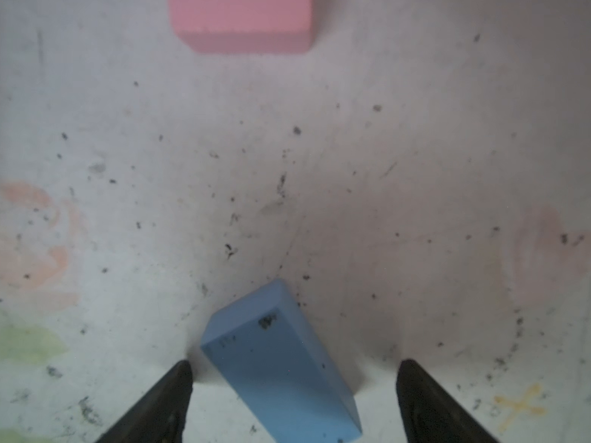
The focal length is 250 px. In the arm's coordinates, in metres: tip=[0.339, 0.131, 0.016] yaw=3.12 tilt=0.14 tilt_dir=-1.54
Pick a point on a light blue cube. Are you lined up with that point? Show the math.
Light blue cube: at (261, 343)
Going straight down, the gripper lands at: (292, 375)
Error right in the picture: about -0.009 m
Error up in the picture: about 0.024 m
Picture right, in the arm's axes = (cos(yaw), sin(yaw)) = (cos(3.12), sin(3.12)) = (-1.000, 0.022)
Picture up, in the arm's axes = (-sin(yaw), cos(yaw)) = (-0.022, -1.000)
Move = error right * picture right + error up * picture up = -0.009 * (-1.000, 0.022) + 0.024 * (-0.022, -1.000) = (0.008, -0.024) m
New position = tip + move = (0.339, 0.131) + (0.008, -0.024) = (0.347, 0.107) m
Distance to move = sqrt(0.008^2 + (-0.024)^2) = 0.025 m
Lined up (within 0.02 m)? 0.025 >= 0.02, so no
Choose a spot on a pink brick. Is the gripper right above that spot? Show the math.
Pink brick: at (220, 21)
Going straight down, the gripper lands at: (292, 375)
Error right in the picture: about -0.013 m
Error up in the picture: about 0.100 m
Picture right, in the arm's axes = (cos(yaw), sin(yaw)) = (cos(3.12), sin(3.12)) = (-1.000, 0.022)
Picture up, in the arm's axes = (-sin(yaw), cos(yaw)) = (-0.022, -1.000)
Move = error right * picture right + error up * picture up = -0.013 * (-1.000, 0.022) + 0.100 * (-0.022, -1.000) = (0.011, -0.100) m
New position = tip + move = (0.339, 0.131) + (0.011, -0.100) = (0.350, 0.031) m
Distance to move = sqrt(0.011^2 + (-0.100)^2) = 0.101 m
Lined up (within 0.02 m)? 0.101 >= 0.02, so no
